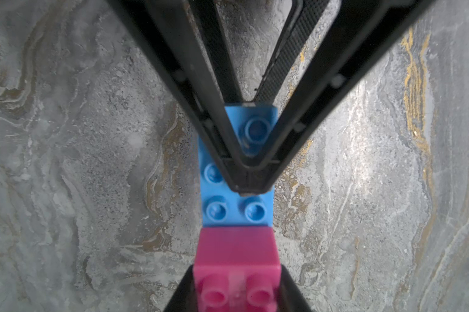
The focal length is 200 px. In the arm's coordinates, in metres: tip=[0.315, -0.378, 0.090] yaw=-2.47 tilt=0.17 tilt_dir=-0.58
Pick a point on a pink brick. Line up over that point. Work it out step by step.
Pink brick: at (236, 270)
Where the gripper would land: (244, 195)
Gap right in the picture ≈ 0.000 m
Gap up in the picture ≈ 0.021 m (measured in the arm's xy plane; from this camera angle, the point appears below the landing spot)
Picture right, in the arm's axes = (cos(yaw), sin(yaw)) = (cos(-2.47), sin(-2.47)) = (-0.783, -0.622)
Picture up, in the arm's axes = (-sin(yaw), cos(yaw)) = (0.622, -0.783)
Move = gap right * picture right + gap up * picture up = 0.000 * (-0.783, -0.622) + 0.021 * (0.622, -0.783) = (0.013, -0.016) m
Goal = tip + move = (0.315, -0.378) + (0.013, -0.016) = (0.328, -0.394) m
Distance to move = sqrt(0.013^2 + (-0.016)^2) = 0.021 m
Lined up to begin with (within 0.02 m)? 0.021 >= 0.02, so no
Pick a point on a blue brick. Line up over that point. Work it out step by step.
Blue brick: at (228, 209)
Where the gripper would land: (244, 195)
Gap right in the picture ≈ -0.004 m
Gap up in the picture ≈ 0.033 m (measured in the arm's xy plane; from this camera angle, the point appears below the landing spot)
Picture right, in the arm's axes = (cos(yaw), sin(yaw)) = (cos(-2.47), sin(-2.47)) = (-0.783, -0.622)
Picture up, in the arm's axes = (-sin(yaw), cos(yaw)) = (0.622, -0.783)
Move = gap right * picture right + gap up * picture up = -0.004 * (-0.783, -0.622) + 0.033 * (0.622, -0.783) = (0.024, -0.023) m
Goal = tip + move = (0.315, -0.378) + (0.024, -0.023) = (0.339, -0.401) m
Distance to move = sqrt(0.024^2 + (-0.023)^2) = 0.033 m
Lined up to begin with (within 0.02 m)? 0.033 >= 0.02, so no
